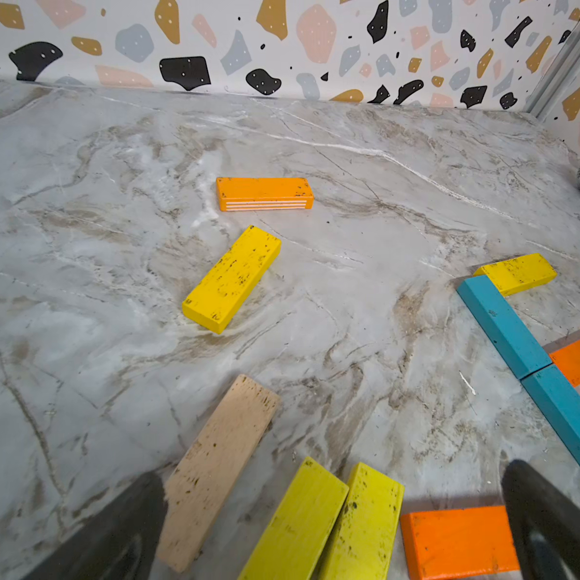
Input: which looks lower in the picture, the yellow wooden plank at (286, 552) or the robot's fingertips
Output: the yellow wooden plank at (286, 552)
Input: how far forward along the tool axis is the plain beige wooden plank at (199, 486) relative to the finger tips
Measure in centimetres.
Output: ~4 centimetres
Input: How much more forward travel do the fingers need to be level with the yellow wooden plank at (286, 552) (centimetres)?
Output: ~3 centimetres
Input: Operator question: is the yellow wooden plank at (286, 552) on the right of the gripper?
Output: no
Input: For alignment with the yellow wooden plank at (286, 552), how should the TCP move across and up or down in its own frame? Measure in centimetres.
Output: left: 2 centimetres and down: 8 centimetres
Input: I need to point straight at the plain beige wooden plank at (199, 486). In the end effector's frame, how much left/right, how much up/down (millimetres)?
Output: left: 61 millimetres and down: 63 millimetres
